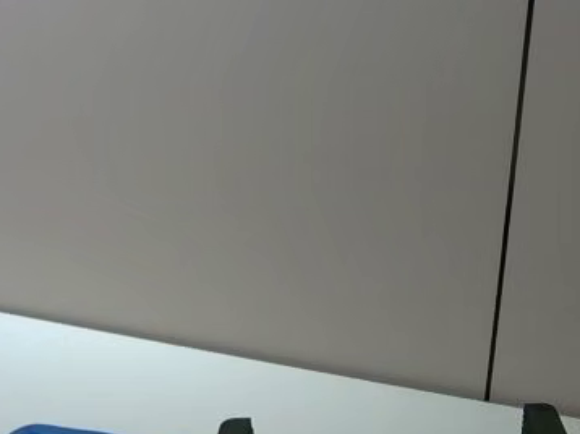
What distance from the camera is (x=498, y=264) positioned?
1.650 ft

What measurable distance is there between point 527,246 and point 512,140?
86 mm

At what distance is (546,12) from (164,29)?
313 millimetres

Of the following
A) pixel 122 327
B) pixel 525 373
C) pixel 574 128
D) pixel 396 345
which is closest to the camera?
pixel 574 128

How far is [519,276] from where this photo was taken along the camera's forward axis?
1.634 ft

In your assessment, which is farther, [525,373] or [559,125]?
[525,373]

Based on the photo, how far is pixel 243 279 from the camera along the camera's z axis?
0.614 metres

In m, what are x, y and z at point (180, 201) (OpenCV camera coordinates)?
(-0.100, -0.013, 0.618)

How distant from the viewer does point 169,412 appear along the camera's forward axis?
552mm

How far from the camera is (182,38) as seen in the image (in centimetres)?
56.7

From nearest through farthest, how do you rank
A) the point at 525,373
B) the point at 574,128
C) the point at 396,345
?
the point at 574,128 < the point at 525,373 < the point at 396,345

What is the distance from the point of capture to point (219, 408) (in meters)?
0.551

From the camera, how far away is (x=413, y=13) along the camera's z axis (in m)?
0.478

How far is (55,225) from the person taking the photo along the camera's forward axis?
0.694 meters

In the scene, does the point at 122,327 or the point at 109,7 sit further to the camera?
the point at 122,327

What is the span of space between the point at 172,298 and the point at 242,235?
4.50 inches

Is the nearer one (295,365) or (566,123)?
(566,123)

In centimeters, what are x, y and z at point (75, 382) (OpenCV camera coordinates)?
(-19.8, 15.5, 60.8)

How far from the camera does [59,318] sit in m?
0.733

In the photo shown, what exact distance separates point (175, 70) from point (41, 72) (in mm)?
148

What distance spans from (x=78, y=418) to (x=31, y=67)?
0.329 meters

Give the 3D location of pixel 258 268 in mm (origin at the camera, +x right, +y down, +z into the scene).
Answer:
(-28, 48, 604)

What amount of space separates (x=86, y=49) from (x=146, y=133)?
0.090 metres
